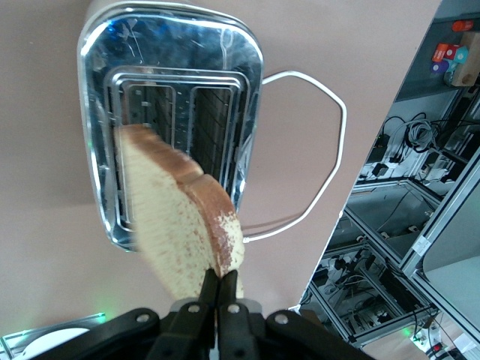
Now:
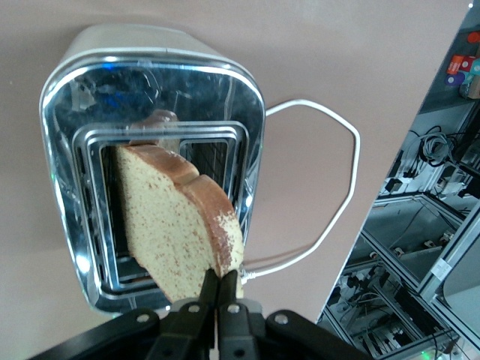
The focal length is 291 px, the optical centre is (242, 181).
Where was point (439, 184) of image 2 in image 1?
[423, 170]
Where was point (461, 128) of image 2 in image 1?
[445, 115]
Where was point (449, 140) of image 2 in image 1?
[433, 127]
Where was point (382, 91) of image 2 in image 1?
[367, 66]
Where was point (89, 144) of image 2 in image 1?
[118, 84]
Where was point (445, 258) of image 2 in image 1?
[425, 235]
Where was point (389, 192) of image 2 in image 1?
[376, 176]
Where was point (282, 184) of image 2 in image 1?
[274, 152]
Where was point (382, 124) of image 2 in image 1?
[367, 99]
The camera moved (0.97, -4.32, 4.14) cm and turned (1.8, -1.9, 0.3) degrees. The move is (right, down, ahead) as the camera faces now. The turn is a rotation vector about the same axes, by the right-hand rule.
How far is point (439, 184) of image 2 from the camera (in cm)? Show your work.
Match in image 1: (423, 170)
Lens distortion: small
With the camera's turn undone = (423, 170) rotated by (-1.8, 1.9, -0.3) degrees = (436, 178)
Shift in y = 178 - 184 = -6 px, too small to triangulate
Depth by eye ≈ 193.5 cm
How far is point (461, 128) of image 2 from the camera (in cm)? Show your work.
Match in image 1: (445, 115)
Lens distortion: small
With the camera's turn undone = (445, 115) rotated by (-1.8, 1.9, -0.3) degrees = (458, 122)
Shift in y = 122 - 128 = -6 px, too small to triangulate
Depth by eye ≈ 168.7 cm
